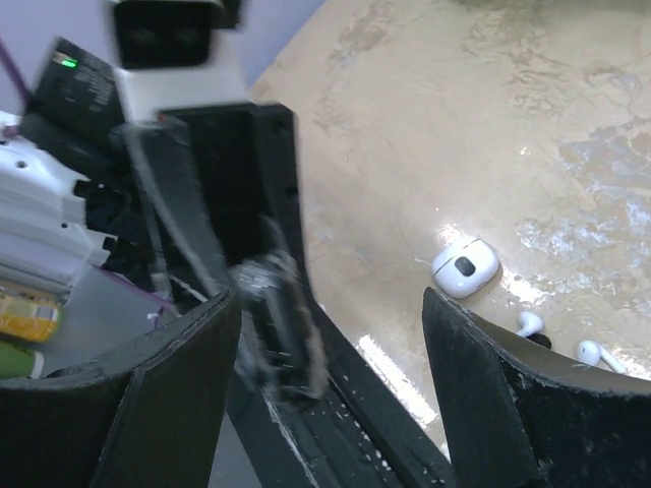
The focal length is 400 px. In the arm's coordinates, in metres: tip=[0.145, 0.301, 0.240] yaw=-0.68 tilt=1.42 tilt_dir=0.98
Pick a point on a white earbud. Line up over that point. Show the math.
White earbud: at (591, 351)
Spot straight below the gripper: (475, 393)
Offset right in the picture ≈ 0.086 m
Offset up in the picture ≈ 0.019 m
Picture right, in the arm's axes = (cos(yaw), sin(yaw)) = (cos(-0.68), sin(-0.68)) = (0.778, -0.629)
Picture up, in the arm's axes = (-sin(yaw), cos(yaw)) = (0.629, 0.778)
Move = offset right × picture right + offset up × picture up = 0.086 × (0.778, -0.629) + 0.019 × (0.629, 0.778) = (0.079, -0.039) m
Target = tip + move = (0.145, 0.301) + (0.079, -0.039) = (0.224, 0.262) m
Length of the move = √(0.079² + (-0.039)²) = 0.088 m
Lined up already (within 0.02 m)? 0.088 ≥ 0.02, so no
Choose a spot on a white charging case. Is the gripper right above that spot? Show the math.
White charging case: at (469, 263)
Spot straight below the gripper: (475, 393)
Offset right in the picture ≈ 0.018 m
Offset up in the picture ≈ 0.099 m
Picture right, in the arm's axes = (cos(yaw), sin(yaw)) = (cos(-0.68), sin(-0.68)) = (0.778, -0.629)
Picture up, in the arm's axes = (-sin(yaw), cos(yaw)) = (0.629, 0.778)
Move = offset right × picture right + offset up × picture up = 0.018 × (0.778, -0.629) + 0.099 × (0.629, 0.778) = (0.076, 0.066) m
Target = tip + move = (0.145, 0.301) + (0.076, 0.066) = (0.221, 0.367) m
Length of the move = √(0.076² + 0.066²) = 0.101 m
Lined up (within 0.02 m)? 0.101 ≥ 0.02, so no
